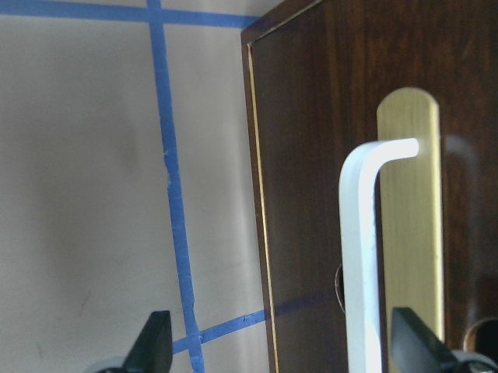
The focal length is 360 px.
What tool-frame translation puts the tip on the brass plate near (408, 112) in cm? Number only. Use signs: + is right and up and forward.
5.2, 8.9, -0.2
